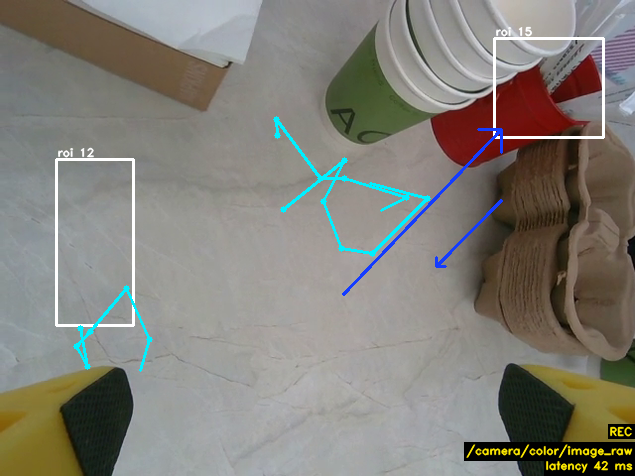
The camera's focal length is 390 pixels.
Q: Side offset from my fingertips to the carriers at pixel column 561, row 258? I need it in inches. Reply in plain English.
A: 8.1in to the right to line up with the carriers at pixel column 561, row 258.
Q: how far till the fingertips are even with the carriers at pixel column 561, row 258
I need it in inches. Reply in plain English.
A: 8.3in ahead.
